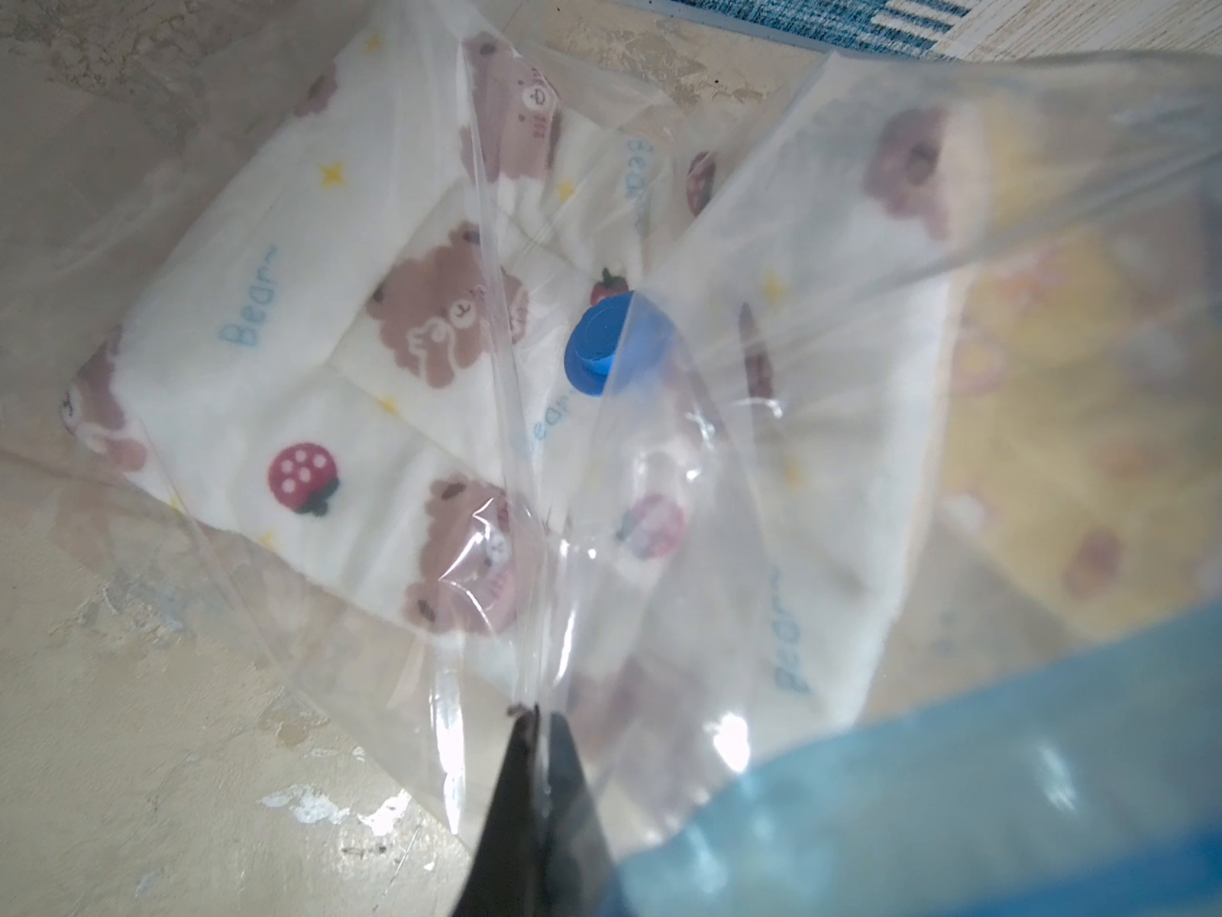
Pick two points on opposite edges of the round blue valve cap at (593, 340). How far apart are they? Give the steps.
True size ≈ 5.0 cm
Edge pixels: (578, 391), (607, 297)
Size in the image = √((607 - 578)² + (391 - 297)²) = 98 px
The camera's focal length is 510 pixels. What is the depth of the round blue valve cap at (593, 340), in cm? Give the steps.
Distance = focal length × true size / size in the image = 510 × 5.0 / 98 = 26.0 cm
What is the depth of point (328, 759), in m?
0.260
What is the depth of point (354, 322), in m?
0.266
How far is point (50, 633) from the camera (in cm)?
23.7
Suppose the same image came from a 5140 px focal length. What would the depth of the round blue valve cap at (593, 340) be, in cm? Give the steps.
Distance = focal length × true size / size in the image = 5140 × 5.0 / 98 = 262.2 cm
